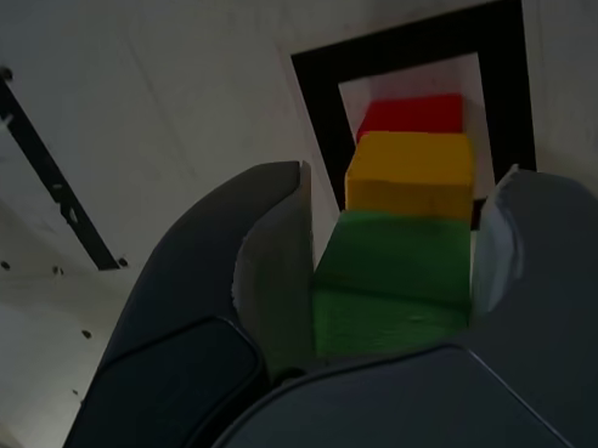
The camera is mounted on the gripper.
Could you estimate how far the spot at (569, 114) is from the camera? 19.4 cm.
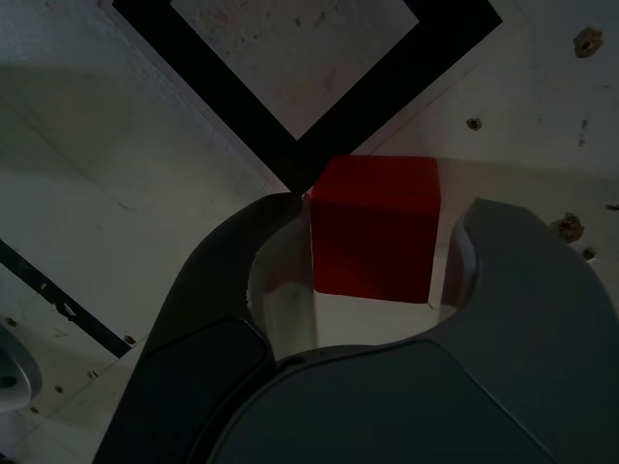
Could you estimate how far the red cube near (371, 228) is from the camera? 11.5 cm.
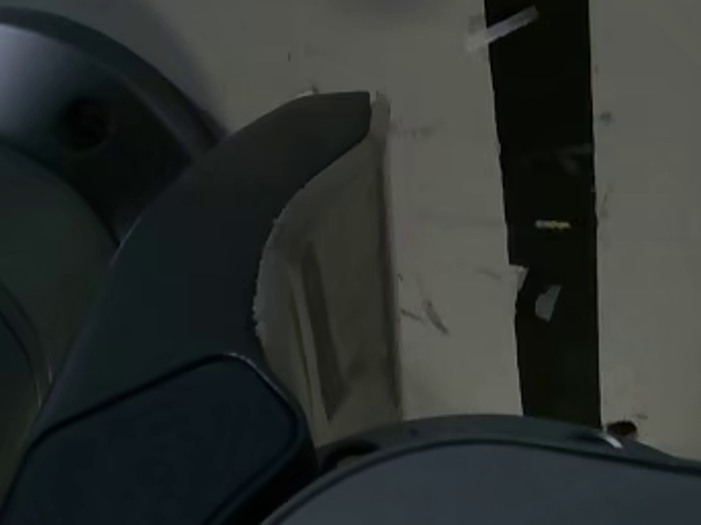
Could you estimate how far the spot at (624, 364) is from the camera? 20.0 cm.
